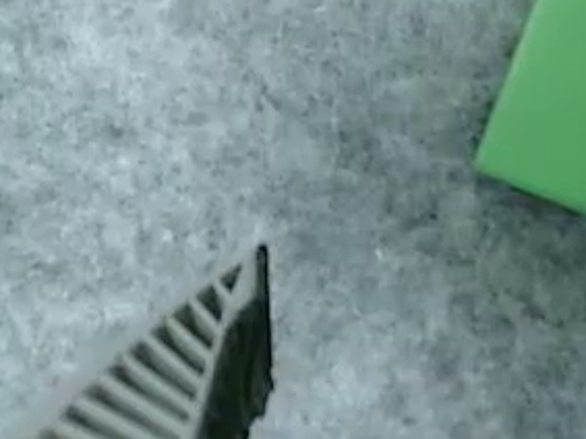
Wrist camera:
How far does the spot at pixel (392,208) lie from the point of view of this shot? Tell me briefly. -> Depth: 142 mm.
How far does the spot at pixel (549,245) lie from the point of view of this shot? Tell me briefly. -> Depth: 140 mm.
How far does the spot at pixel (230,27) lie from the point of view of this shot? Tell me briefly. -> Depth: 141 mm.
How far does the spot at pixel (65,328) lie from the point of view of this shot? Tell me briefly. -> Depth: 152 mm.
